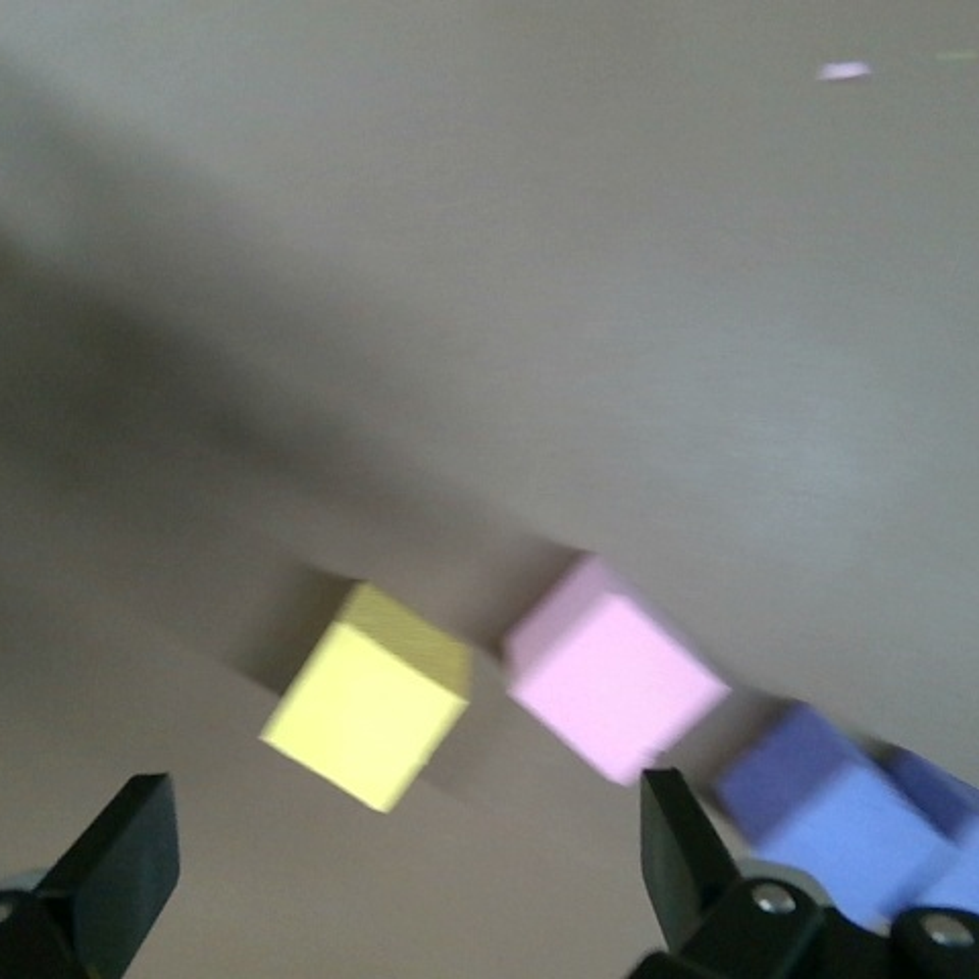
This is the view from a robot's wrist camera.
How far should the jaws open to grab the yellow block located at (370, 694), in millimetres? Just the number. 64
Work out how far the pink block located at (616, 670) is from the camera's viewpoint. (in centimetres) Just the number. 31.0
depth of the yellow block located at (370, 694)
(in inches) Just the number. 12.6
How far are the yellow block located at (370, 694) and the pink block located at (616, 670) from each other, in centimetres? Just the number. 10.0
